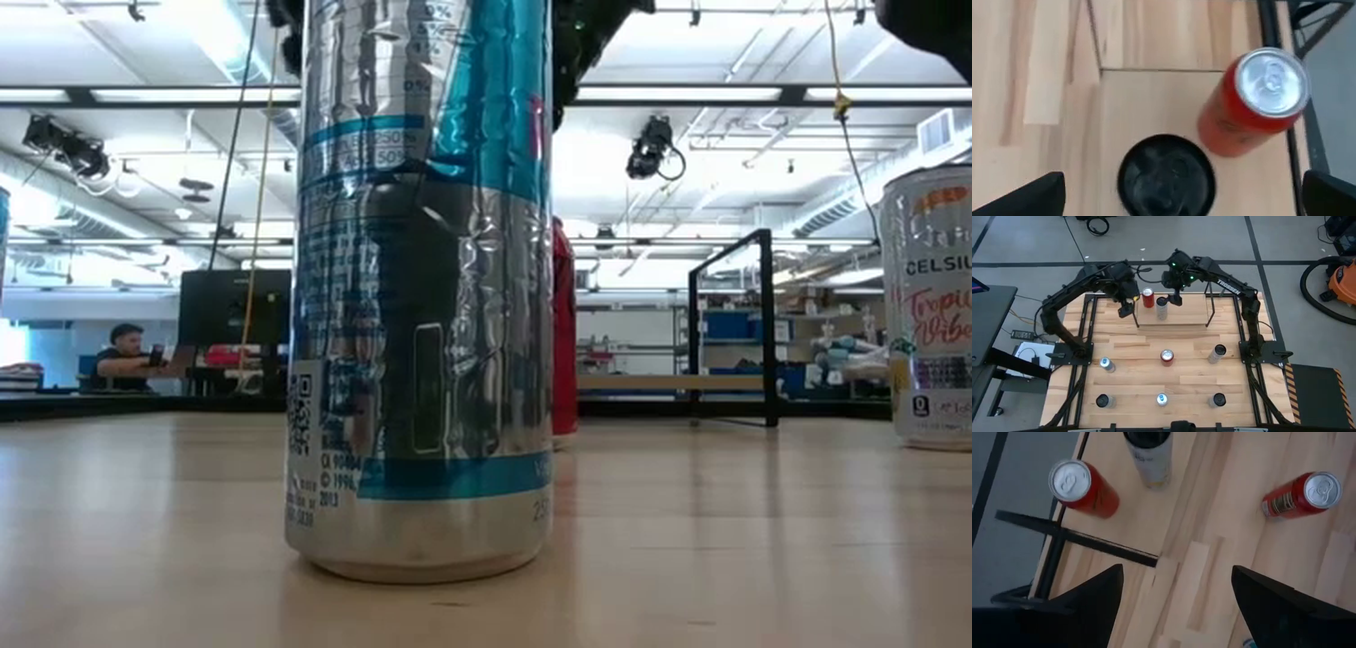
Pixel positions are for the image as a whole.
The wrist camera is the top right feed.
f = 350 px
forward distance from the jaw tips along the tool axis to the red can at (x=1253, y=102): 137 mm.
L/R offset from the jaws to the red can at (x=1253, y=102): 58 mm right.
